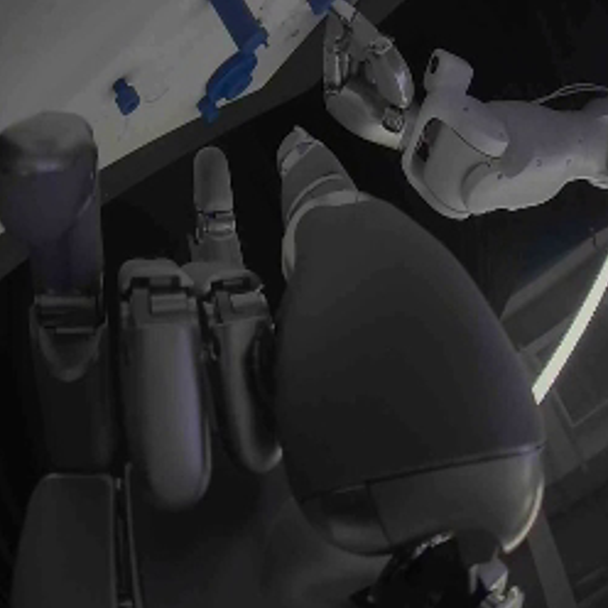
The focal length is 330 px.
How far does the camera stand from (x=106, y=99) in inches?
6.26

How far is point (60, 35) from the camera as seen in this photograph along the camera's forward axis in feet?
0.299

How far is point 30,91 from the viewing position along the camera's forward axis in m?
0.102

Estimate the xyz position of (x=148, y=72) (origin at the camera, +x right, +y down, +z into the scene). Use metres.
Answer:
(-0.098, -0.113, 0.170)

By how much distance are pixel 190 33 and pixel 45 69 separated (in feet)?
0.318

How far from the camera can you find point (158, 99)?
0.763 ft

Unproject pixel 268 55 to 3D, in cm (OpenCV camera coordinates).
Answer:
(-4.1, -23.1, 33.9)

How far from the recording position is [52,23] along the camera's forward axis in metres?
0.083

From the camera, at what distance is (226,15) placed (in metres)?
0.143

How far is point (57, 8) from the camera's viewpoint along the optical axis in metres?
0.080

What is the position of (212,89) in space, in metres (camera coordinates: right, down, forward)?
(-0.092, -0.169, 0.293)

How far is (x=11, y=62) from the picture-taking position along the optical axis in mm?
80

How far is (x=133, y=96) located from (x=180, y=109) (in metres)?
0.158

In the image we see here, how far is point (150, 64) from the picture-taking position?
165mm
